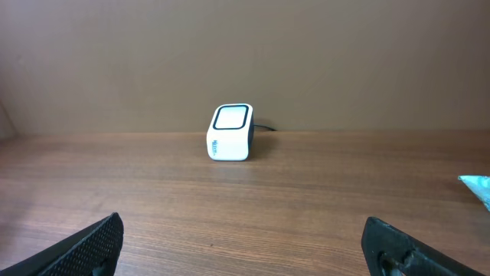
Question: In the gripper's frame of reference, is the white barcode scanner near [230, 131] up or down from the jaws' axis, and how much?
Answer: down by 13.1 cm

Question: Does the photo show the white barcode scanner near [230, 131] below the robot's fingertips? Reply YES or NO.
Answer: NO

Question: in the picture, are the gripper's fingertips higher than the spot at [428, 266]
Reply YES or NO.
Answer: YES

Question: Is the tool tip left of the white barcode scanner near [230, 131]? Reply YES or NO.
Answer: NO

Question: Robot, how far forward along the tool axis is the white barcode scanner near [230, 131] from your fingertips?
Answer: 40.1 cm

